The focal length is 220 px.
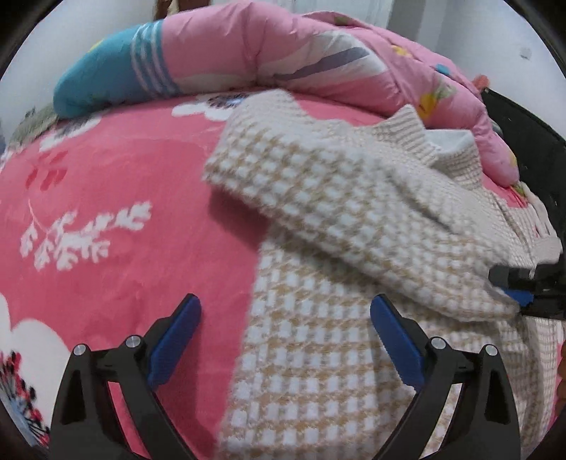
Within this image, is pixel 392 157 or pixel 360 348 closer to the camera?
pixel 360 348

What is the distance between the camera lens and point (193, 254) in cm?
12.9

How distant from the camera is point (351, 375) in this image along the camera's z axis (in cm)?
9.0

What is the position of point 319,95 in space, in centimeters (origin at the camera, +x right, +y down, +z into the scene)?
(9.5, -35.9, 46.9)

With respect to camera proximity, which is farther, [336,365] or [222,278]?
[222,278]

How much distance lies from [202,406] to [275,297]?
0.072 m

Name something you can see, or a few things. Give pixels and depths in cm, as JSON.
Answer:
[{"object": "bed", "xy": [124, 184], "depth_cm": 16.1}, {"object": "coat", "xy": [354, 372], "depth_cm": 9.1}, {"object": "rolled pink quilt", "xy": [283, 53], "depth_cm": 36.8}]

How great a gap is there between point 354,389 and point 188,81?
0.591m

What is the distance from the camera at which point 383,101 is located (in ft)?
1.397

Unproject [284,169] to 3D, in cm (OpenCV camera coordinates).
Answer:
(0.1, -4.2, 13.3)

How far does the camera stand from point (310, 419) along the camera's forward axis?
2.87 inches

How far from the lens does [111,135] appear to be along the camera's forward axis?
0.228 meters

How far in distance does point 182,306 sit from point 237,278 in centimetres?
4.0

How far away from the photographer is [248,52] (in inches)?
14.15

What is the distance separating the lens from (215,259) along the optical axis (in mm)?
128

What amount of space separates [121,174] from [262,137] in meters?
0.152

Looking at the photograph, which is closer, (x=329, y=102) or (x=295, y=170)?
(x=295, y=170)

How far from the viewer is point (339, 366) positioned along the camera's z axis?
0.094m
